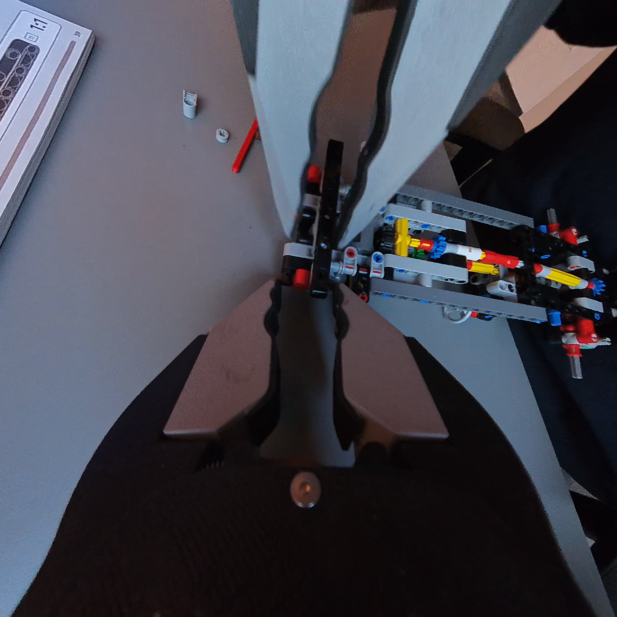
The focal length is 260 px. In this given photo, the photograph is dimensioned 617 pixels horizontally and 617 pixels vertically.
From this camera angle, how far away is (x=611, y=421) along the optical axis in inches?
7.15

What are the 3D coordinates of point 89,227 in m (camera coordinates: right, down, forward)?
(-0.106, -0.039, 0.125)

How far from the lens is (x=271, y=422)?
0.075 m

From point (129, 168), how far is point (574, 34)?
0.375 metres

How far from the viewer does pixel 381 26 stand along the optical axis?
0.285m

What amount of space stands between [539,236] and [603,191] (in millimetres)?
62

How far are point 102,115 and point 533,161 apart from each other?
322mm

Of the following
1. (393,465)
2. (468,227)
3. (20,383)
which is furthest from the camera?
(468,227)

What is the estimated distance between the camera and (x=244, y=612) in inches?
1.46

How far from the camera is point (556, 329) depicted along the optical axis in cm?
19.2

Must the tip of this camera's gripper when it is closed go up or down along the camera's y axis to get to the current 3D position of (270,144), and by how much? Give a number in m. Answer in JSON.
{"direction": "up", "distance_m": 0.048}

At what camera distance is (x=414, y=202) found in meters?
0.164

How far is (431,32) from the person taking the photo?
0.242 feet

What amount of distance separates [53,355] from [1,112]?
118mm

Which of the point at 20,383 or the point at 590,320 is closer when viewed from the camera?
the point at 20,383

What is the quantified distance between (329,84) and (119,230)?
216 millimetres

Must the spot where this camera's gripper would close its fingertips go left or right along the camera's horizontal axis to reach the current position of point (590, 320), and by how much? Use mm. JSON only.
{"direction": "right", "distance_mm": 192}

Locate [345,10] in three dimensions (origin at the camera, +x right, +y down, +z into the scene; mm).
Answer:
(10, -83, 72)

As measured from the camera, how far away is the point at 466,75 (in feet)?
0.263

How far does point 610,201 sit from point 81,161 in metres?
0.330

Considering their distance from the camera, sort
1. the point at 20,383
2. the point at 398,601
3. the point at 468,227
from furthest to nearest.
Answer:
the point at 468,227
the point at 20,383
the point at 398,601

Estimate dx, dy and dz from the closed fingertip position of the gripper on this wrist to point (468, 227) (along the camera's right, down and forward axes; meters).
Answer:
(0.155, -0.064, 0.099)

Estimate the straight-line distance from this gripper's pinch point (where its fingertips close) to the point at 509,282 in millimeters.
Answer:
131

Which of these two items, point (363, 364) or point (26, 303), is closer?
point (363, 364)

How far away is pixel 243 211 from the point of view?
0.161 meters

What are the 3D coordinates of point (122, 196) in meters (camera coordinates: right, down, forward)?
(-0.097, -0.058, 0.135)

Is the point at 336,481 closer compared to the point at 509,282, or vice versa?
the point at 336,481
